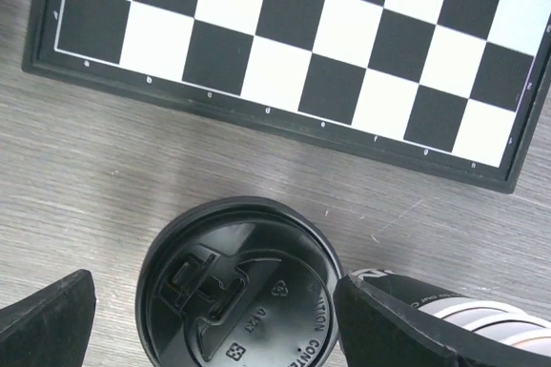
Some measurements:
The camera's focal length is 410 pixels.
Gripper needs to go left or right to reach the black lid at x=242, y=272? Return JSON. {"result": "right"}
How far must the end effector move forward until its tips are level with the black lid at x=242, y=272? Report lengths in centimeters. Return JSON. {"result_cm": 0.9}
